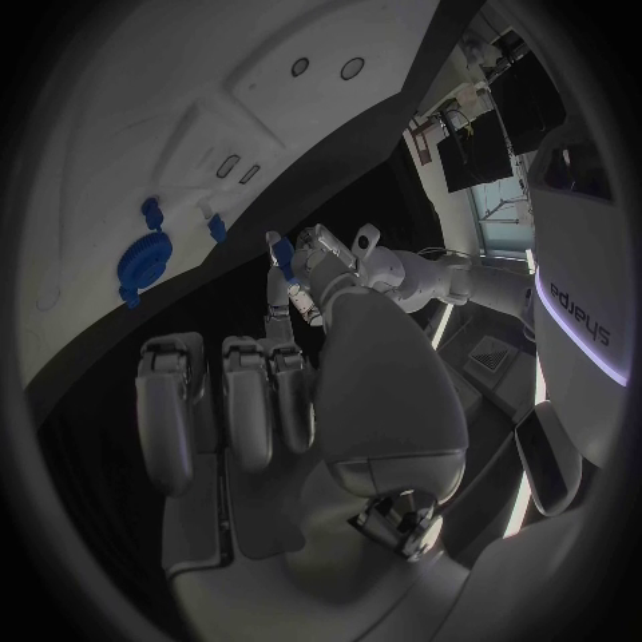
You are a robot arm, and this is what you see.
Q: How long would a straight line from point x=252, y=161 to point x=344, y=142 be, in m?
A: Looks like 0.179 m.
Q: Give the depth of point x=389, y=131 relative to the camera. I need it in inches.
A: That's 10.6 in.
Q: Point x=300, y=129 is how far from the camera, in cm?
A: Estimated at 13.5 cm.
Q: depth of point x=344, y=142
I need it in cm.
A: About 23.1 cm.
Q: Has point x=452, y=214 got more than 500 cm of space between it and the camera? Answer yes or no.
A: No.
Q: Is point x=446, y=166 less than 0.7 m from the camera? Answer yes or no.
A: No.
